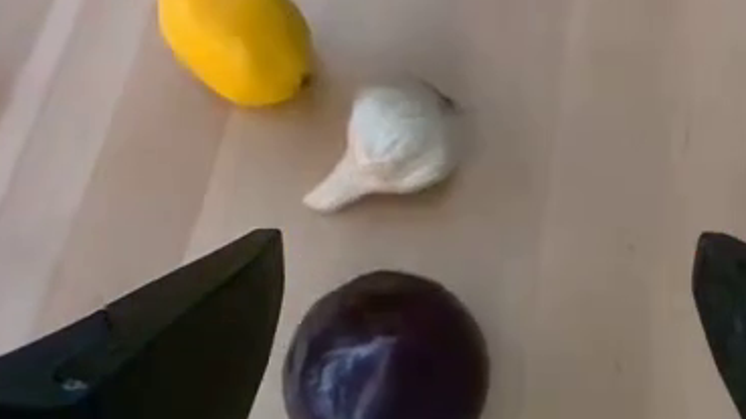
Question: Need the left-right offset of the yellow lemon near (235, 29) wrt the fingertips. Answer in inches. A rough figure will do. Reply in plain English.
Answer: Lining my fingers up with the yellow lemon near (235, 29) takes a sideways move of 3 in to the left.

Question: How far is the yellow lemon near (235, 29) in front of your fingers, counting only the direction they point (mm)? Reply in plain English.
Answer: The yellow lemon near (235, 29) lies ahead of the gripper tips, along the gripper axis, by 149 mm.

